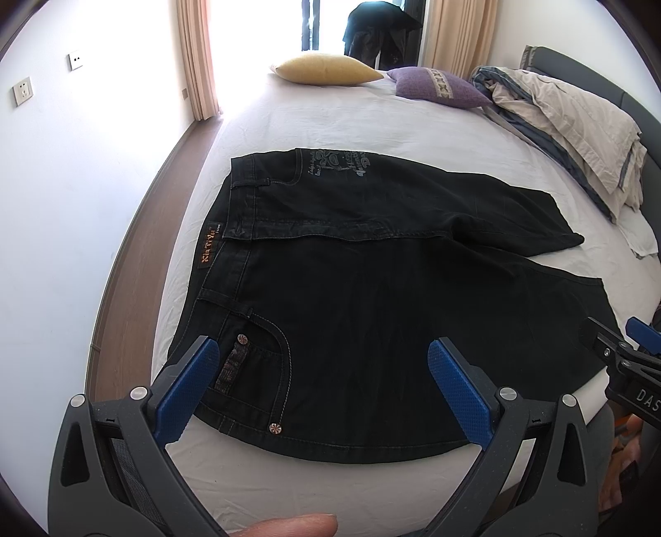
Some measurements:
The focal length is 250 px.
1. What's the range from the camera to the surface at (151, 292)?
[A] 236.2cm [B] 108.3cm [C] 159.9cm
[B] 108.3cm
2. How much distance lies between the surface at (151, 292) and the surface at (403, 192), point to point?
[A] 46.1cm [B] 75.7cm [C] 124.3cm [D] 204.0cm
[C] 124.3cm
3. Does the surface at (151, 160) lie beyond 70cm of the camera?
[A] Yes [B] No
[A] Yes
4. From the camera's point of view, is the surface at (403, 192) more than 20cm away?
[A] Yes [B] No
[A] Yes
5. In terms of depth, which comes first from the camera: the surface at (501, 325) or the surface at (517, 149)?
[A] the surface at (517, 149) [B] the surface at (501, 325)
[B] the surface at (501, 325)
